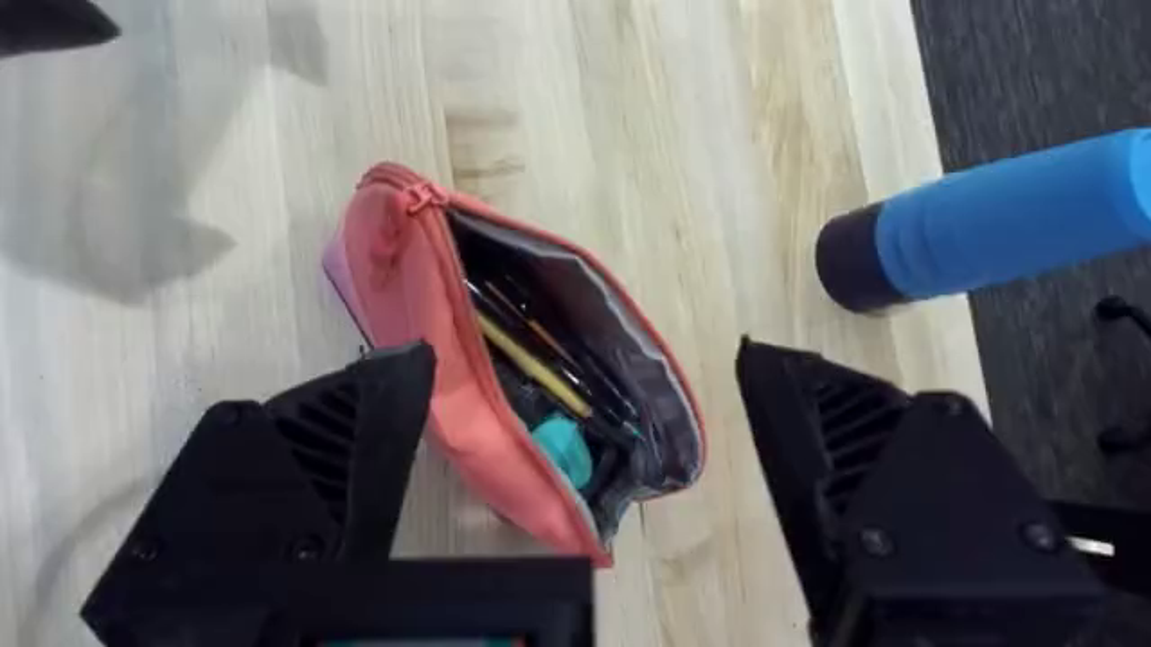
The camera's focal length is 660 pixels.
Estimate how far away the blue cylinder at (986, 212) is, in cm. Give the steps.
Real size ≈ 6.9 cm
Edge pixels: (975, 167), (1005, 282)
Apparent size = √((1005 - 975)² + (282 - 167)²) = 119 px
Distance from the camera = focal length · real size / apparent size = 660 · 6.9 / 119 = 38.3 cm
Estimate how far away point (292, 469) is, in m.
0.154
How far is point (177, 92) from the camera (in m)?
0.341
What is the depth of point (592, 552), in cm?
31.0
